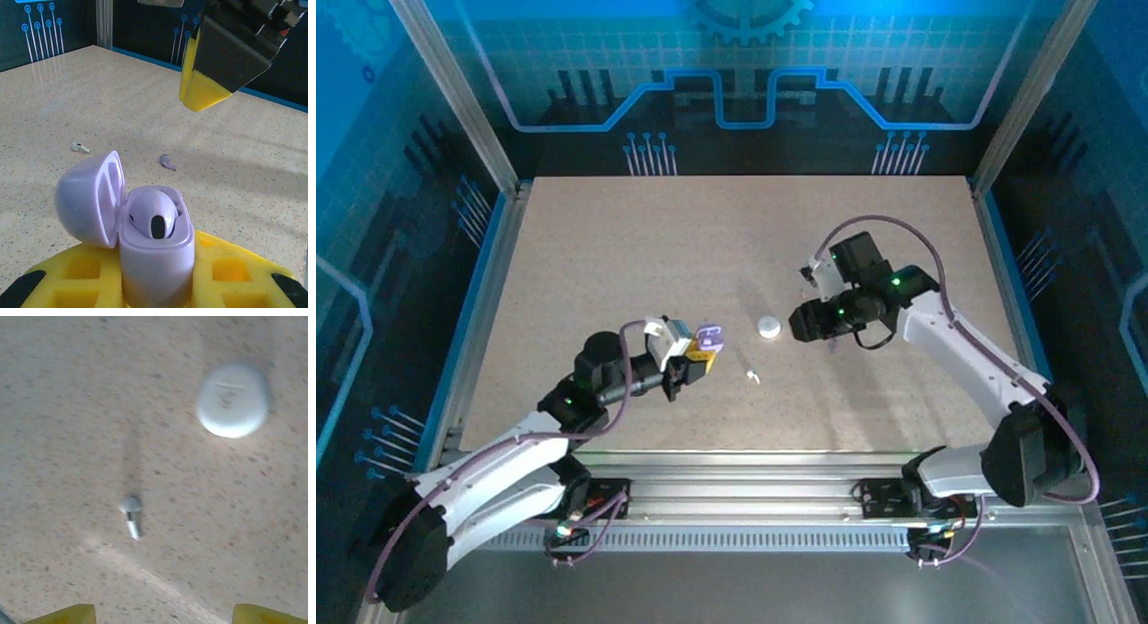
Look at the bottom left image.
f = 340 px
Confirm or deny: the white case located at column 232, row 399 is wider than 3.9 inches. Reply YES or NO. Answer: NO
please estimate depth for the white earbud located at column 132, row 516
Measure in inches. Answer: 10.1 inches
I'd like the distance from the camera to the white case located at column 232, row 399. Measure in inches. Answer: 8.5 inches
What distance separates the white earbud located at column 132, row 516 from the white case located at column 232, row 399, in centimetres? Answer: 11.1 centimetres
